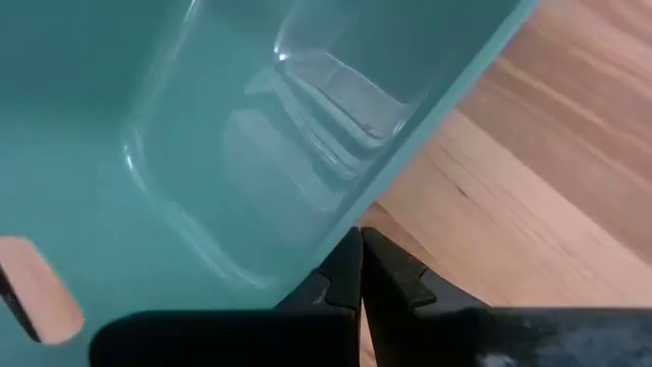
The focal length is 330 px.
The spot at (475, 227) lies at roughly 0.11 m from the camera.
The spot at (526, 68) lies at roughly 0.10 m from the camera.
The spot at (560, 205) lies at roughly 0.10 m from the camera.
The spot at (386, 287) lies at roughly 0.07 m from the camera.
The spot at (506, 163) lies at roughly 0.11 m from the camera.
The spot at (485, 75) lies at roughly 0.11 m from the camera.
